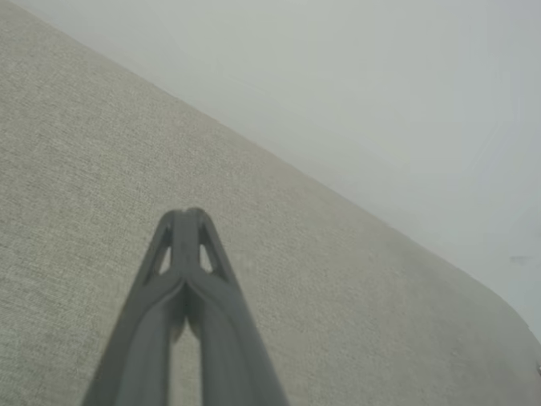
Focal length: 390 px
Query: At what distance from the camera does the surface at (180, 144) appear (mm)? Use a full sentence.
Result: The photo places the surface at (180, 144) at a depth of 352 millimetres.
Query: Find the distance between the surface at (415, 77) and the surface at (303, 134). Use mm. Use a full sentence.
Result: The segment joining the surface at (415, 77) and the surface at (303, 134) has a length of 186 millimetres.
Query: What distance is there between the surface at (261, 162) and the surface at (180, 144) (mm)? Use a full sentence.
Result: The direct distance between the surface at (261, 162) and the surface at (180, 144) works out to 114 millimetres.
Query: Between the surface at (90, 139) and the surface at (486, 10), what's the distance (mm)? Use a full sentence.
Result: In the real scene, the surface at (90, 139) and the surface at (486, 10) are separated by 574 millimetres, point to point.
